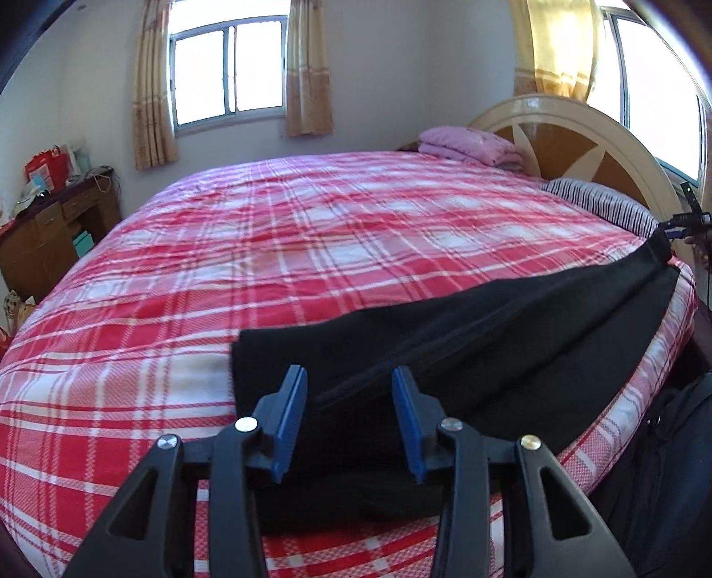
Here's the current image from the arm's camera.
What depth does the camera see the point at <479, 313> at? ~198 millimeters
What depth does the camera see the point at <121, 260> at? ~290 millimeters
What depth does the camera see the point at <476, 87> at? ~1332 millimeters
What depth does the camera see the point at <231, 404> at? ~147 millimeters
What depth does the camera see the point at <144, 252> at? ~315 millimeters
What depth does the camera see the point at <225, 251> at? ~324 millimeters
